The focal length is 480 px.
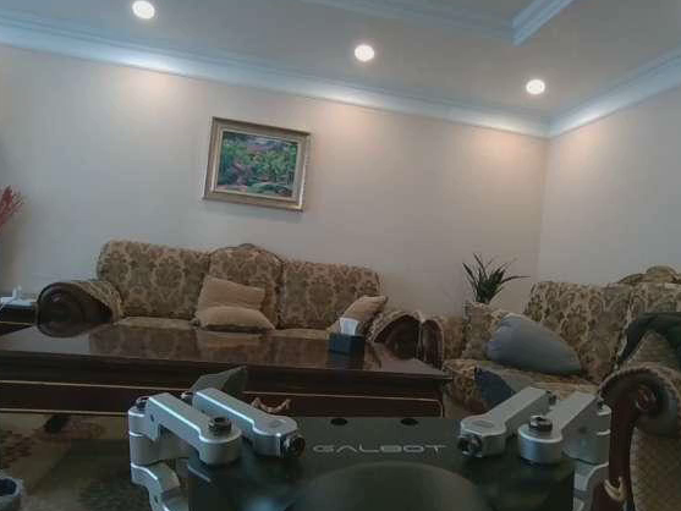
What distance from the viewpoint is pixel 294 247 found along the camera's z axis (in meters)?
3.970

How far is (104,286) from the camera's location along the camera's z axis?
10.412ft

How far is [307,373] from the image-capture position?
1.752 m

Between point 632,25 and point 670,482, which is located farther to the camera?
point 632,25

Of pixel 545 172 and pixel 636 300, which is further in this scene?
pixel 545 172

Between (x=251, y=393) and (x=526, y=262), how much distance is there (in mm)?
3402

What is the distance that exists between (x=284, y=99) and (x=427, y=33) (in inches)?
51.02

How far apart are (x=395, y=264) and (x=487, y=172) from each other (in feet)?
3.988

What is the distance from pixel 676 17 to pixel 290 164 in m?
2.741

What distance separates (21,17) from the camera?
11.627 ft

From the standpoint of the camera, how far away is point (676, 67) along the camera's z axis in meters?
3.210

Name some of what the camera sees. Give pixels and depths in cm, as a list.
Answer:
- table [187, 358]: 169.0 cm

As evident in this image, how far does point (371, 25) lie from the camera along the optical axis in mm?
3237

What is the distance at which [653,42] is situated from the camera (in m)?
3.115

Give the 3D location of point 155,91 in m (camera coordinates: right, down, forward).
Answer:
(-1.457, -1.298, 3.781)

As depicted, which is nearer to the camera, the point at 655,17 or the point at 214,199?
the point at 655,17

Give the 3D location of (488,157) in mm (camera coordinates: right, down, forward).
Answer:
(1347, -896, 4378)

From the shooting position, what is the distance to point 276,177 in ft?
12.988
